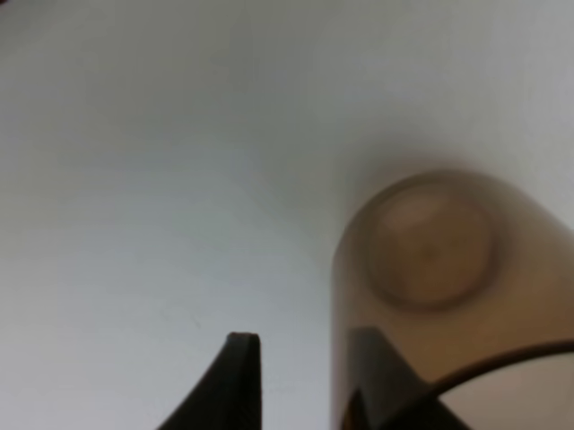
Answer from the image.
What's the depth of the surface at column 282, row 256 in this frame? 6.9 inches
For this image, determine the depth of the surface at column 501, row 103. 6.1 inches
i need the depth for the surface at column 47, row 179 6.6 inches
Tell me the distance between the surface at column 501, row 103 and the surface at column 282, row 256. 3.1 inches
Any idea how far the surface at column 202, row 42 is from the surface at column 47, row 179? 2.5 inches
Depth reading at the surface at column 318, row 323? 7.3 inches
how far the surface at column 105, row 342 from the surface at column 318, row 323 2.9 inches
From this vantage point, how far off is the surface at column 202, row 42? 6.0 inches
